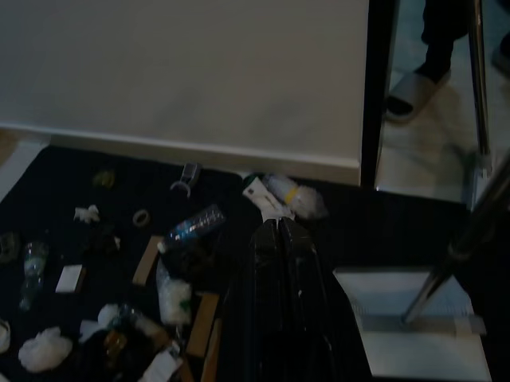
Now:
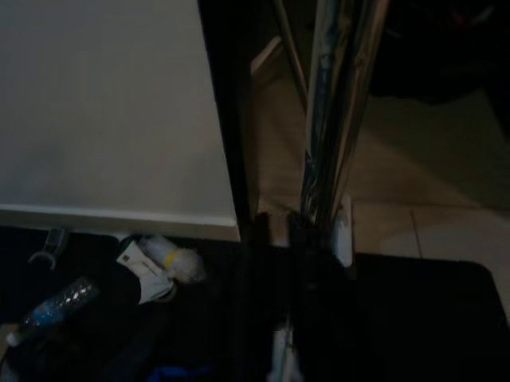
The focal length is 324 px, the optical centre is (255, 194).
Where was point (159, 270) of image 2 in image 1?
[280, 205]
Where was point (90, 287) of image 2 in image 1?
[220, 213]
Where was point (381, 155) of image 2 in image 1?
out of view
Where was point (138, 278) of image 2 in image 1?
[260, 210]
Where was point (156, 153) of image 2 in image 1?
[292, 87]
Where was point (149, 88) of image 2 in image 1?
[298, 15]
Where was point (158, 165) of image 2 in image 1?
[292, 101]
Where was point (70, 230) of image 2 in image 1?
[201, 166]
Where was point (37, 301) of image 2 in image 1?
[177, 221]
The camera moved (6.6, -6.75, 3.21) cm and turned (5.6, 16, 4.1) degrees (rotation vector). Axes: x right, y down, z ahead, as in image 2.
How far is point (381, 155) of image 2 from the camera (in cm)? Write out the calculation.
In image 1: out of view, so can't triangulate
Depth ≈ 96.9 cm
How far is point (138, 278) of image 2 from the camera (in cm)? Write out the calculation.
In image 1: (260, 210)
Lens distortion: small
Without the rotation = (260, 210) rotated by (-5.6, -16, -4.1) degrees = (169, 246)
Shift in y = 246 - 278 = -32 px
Pixels from centre = 246 - 194 = 52 px
Depth = (focal length * move down - pixels from centre * move ahead) / shift = (324 * (-6.75) - 52 * 3.21) / (-32) = (-2187 - 166.92) / (-32) = -2353.92 / (-32) = 73.6 cm
